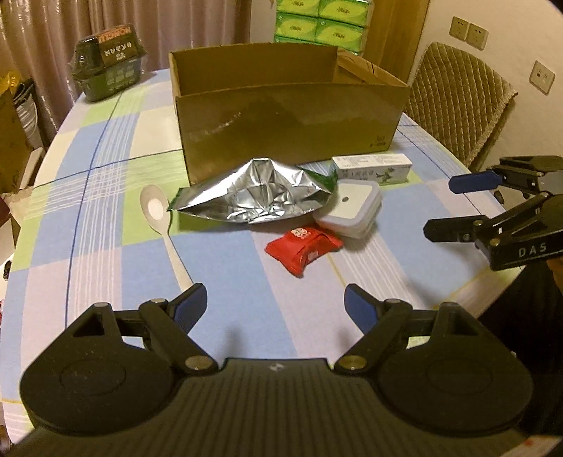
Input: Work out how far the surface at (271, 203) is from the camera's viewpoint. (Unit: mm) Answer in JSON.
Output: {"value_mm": 275}
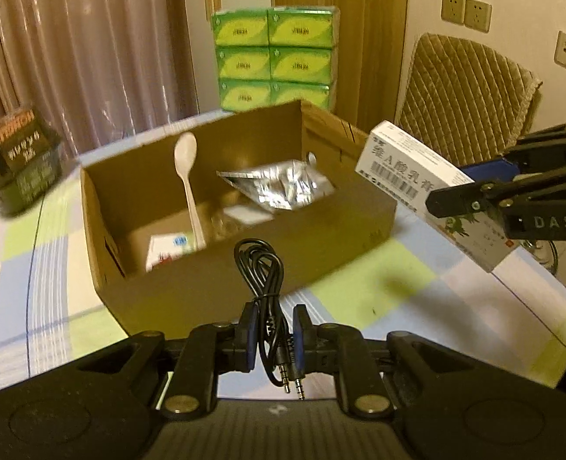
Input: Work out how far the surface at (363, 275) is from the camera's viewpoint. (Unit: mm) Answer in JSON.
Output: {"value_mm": 382}
